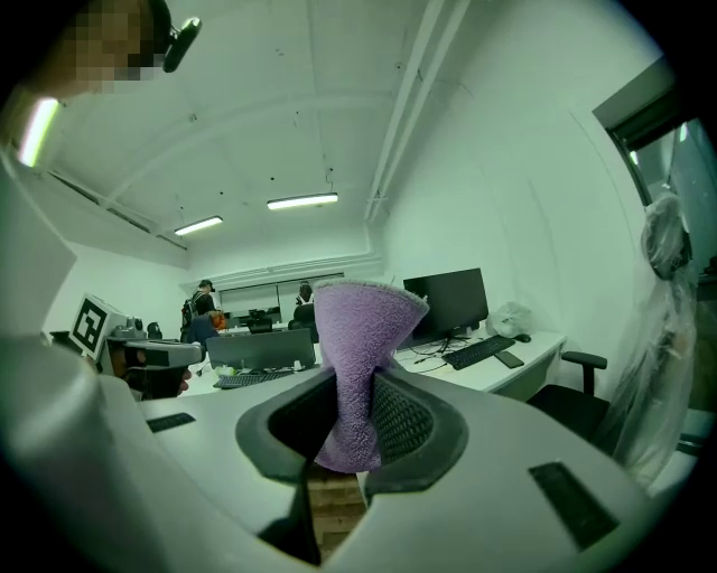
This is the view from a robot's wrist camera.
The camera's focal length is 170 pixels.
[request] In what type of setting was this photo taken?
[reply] An office with desks
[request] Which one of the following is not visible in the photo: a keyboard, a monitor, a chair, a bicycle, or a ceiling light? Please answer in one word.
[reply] Bicycle
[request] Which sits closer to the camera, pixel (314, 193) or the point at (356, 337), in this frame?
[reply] The point at (356, 337)
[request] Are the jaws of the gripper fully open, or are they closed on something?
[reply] Closed on an object
